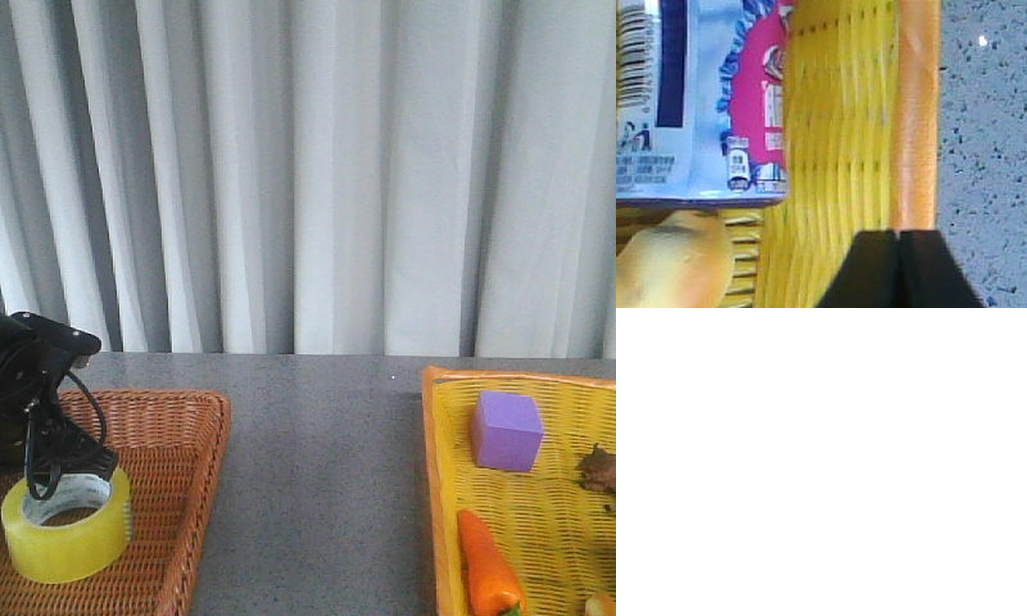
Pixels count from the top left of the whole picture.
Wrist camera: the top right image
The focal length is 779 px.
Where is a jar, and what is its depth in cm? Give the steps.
Location: (701, 75)
Edges: (621, 54), (782, 61)
Span in pixels = √((782 − 621)² + (61 − 54)²) = 161 px
Actual span ≈ 4.3 cm
Depth = focal length × actual span / span in pixels = 779 × 4.3 / 161 = 20.8 cm
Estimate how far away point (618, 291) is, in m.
0.206
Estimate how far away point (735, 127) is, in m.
0.205
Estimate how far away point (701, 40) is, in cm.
20.5
